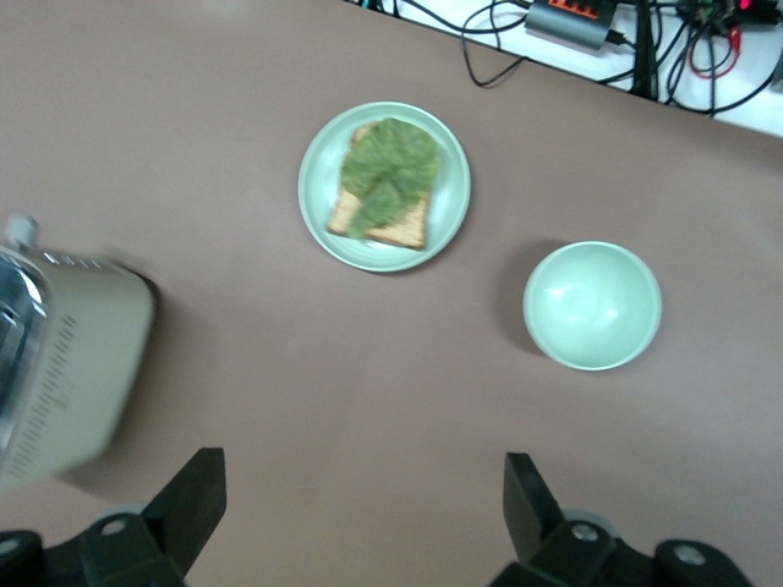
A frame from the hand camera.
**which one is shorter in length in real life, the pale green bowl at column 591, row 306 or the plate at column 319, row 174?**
The pale green bowl.

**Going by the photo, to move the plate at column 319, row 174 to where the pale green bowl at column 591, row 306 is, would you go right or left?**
Right.

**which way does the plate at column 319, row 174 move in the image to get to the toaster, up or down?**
Down.

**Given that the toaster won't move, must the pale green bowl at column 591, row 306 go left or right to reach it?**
Left.

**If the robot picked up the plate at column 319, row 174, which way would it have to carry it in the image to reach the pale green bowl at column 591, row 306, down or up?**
Down.

